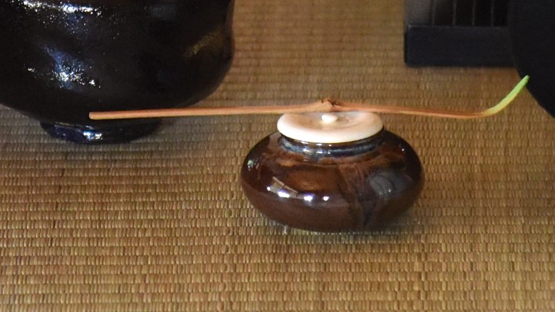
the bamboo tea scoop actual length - 0.176 meters
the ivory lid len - 0.042 meters
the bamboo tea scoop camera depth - 0.664 meters
